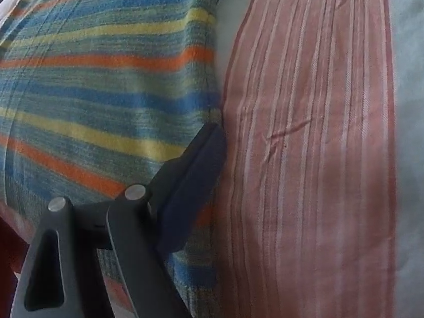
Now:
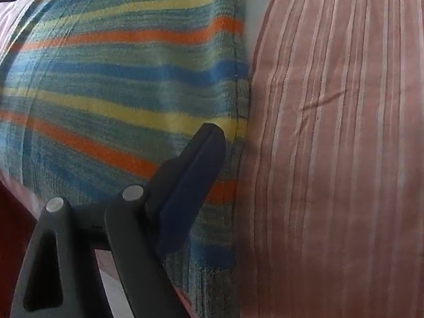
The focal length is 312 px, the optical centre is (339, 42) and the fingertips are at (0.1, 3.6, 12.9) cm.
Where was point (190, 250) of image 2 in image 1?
[174, 270]
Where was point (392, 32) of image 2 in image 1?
[357, 61]
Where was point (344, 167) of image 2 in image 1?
[311, 191]
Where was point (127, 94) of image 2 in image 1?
[105, 120]
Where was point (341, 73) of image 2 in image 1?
[307, 103]
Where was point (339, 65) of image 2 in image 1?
[305, 95]
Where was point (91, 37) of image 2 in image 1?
[67, 59]
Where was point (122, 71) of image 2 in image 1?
[99, 96]
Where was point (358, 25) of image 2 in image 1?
[323, 54]
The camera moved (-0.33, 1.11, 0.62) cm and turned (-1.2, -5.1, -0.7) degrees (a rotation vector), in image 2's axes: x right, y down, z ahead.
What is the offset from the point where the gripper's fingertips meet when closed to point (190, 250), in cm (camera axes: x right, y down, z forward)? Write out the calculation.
Same point in image 1: (174, 270)
Lens distortion: too large to triangulate
Estimated depth ~ 9.3 cm
Right of the camera ~ -5.9 cm
Down from the camera ~ 8.2 cm
From the fingertips = (right, down, depth) - fingertips = (-5.9, 8.2, 9.3) - (0.1, 3.6, 12.9) = (-6.0, 4.6, -3.6) cm
Would the fingertips close on that exact spot? no
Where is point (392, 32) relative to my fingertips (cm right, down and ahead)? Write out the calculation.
Same point in image 1: (357, 61)
Lens distortion: small
Corrected for the turn = (357, 61) rotated by (1.2, 5.1, 0.7) degrees = (385, 55)
Parallax in y = 55 - 32 = 23 px
Pixels from centre = 55 - 42 = 13 px
Depth = (focal length * move down - pixels from centre * move ahead) / parallax = (312 * 1.11 - 13 * 0.62) / 23 = (346.32 - 8.06) / 23 = 338.26 / 23 = 14.7 cm
Right of the camera = (x - centre x) * depth / focal length = (392 - 339) * 14.7 / 312 = 2.5 cm
Down from the camera = (y - centre y) * depth / focal length = (32 - 42) * 14.7 / 312 = -0.5 cm
From the fingertips = (right, down, depth) - fingertips = (2.5, -0.5, 14.7) - (0.1, 3.6, 12.9) = (2.4, -4.1, 1.8) cm
Would the fingertips close on that exact spot? no
